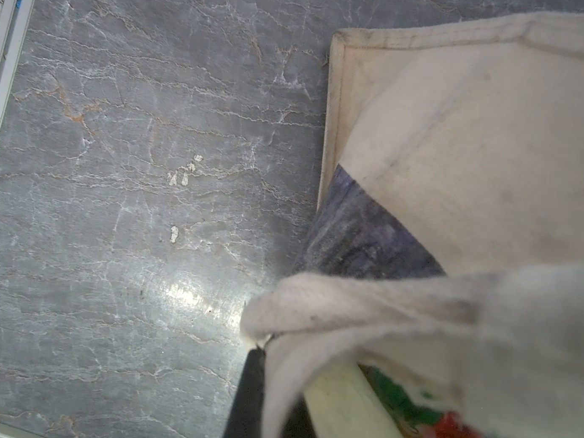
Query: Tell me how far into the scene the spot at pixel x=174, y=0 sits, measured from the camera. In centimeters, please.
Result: 22
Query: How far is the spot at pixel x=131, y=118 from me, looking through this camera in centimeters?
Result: 23
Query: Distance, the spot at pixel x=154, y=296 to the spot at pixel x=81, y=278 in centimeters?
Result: 7
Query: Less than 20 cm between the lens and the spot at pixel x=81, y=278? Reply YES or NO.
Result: NO.
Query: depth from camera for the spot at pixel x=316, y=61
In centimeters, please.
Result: 24
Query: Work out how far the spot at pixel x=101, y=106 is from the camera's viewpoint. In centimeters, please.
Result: 22
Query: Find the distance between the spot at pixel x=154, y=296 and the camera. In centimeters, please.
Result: 26
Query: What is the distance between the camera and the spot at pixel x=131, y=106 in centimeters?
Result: 23
